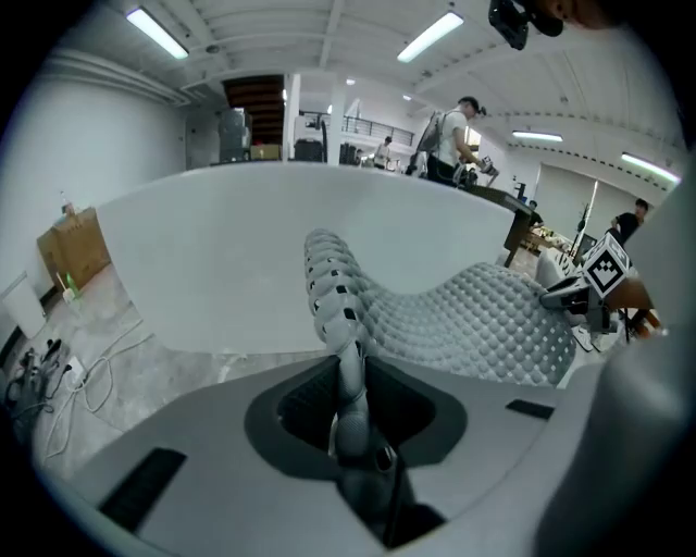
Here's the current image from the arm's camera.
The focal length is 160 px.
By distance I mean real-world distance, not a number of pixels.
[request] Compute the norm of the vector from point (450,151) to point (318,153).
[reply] 2294 mm
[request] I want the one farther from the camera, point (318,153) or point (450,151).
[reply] point (318,153)
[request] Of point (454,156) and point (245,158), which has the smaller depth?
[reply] point (454,156)
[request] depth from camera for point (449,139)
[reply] 1029 mm
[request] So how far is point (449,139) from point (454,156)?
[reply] 148 mm
